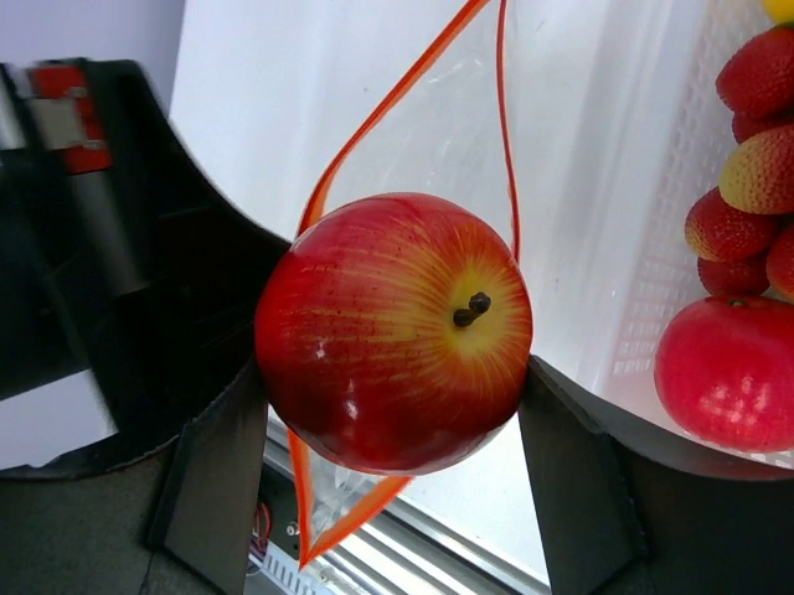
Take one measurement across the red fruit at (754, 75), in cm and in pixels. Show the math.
Actual size ~ 3.4 cm
Opposite edges: (754, 37), (754, 117)
Size in pixels = 117 - 37 = 80 px
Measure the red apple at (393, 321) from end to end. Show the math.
Actual size ~ 6.9 cm
Opposite edges: (393, 193), (393, 474)
Size in pixels = 474 - 193 = 281 px
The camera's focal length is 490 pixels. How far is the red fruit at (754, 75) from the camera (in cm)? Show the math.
Distance from the camera = focal length * actual size / size in pixels = 490 * 3.4 / 80 = 20.8 cm
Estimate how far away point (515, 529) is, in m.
0.369
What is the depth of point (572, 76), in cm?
33.9
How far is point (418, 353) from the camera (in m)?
0.108
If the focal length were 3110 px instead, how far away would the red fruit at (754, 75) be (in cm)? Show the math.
Distance from the camera = focal length * actual size / size in pixels = 3110 * 3.4 / 80 = 132.2 cm
